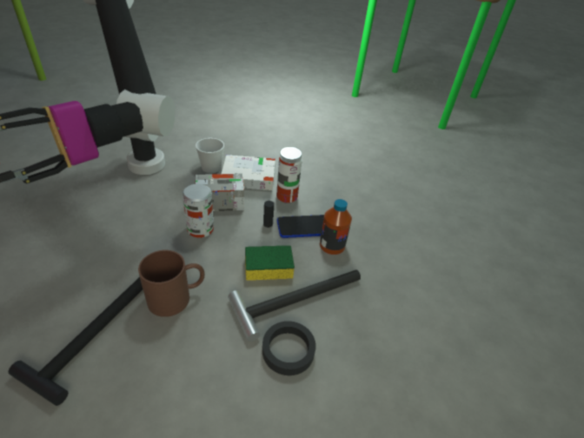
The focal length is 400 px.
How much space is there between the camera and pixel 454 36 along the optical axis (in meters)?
2.422

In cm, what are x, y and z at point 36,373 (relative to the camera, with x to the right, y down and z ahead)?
(-43.5, 26.2, 67.7)

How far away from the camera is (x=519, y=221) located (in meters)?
1.134

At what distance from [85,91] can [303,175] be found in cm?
94.6

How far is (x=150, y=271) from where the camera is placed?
81.6cm

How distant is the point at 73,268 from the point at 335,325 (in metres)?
0.587

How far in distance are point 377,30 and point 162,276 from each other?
7.013ft

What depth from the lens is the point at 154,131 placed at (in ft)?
2.586

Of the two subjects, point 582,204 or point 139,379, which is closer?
point 139,379

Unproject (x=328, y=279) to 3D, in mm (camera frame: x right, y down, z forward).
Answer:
(82, 133, 887)

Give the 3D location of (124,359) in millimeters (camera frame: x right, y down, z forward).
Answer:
(-307, 258, 734)

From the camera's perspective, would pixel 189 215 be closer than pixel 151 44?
Yes

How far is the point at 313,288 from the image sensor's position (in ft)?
2.829

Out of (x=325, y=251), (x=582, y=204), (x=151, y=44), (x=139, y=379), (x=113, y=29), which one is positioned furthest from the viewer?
(x=151, y=44)

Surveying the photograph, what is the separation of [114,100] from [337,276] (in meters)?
1.122

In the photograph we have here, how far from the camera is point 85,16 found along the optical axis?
2187mm

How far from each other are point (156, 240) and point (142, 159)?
30.1cm

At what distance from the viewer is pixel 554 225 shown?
1131mm

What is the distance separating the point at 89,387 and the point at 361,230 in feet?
2.270

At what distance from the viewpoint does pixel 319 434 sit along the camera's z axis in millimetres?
665

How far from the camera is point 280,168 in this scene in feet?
3.429

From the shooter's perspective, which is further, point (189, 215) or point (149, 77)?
point (189, 215)

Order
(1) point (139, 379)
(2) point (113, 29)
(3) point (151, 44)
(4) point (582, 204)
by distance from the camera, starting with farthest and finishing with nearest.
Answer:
(3) point (151, 44) > (4) point (582, 204) > (2) point (113, 29) > (1) point (139, 379)
